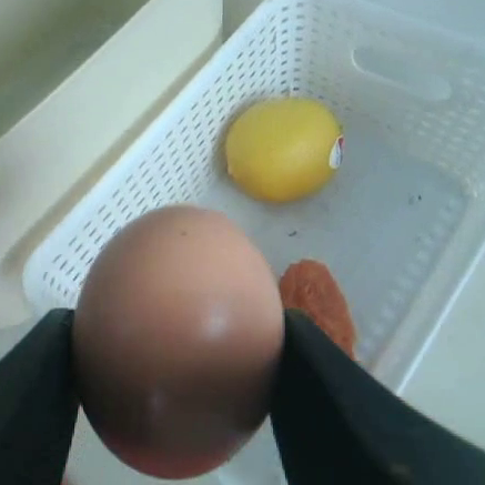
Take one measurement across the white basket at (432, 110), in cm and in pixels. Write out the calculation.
Actual size ≈ 14.4 cm
Edge pixels: (145, 133), (475, 260)
Size in the image = √((475 − 145)² + (260 − 133)²) = 354 px
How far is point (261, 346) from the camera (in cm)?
9.8
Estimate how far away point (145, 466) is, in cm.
10.1
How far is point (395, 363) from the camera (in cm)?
19.8
